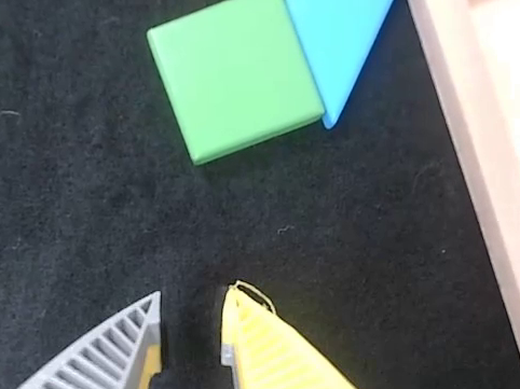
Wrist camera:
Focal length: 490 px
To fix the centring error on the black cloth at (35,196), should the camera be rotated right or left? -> left
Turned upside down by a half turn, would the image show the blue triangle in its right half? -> no
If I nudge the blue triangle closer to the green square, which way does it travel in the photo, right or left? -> left
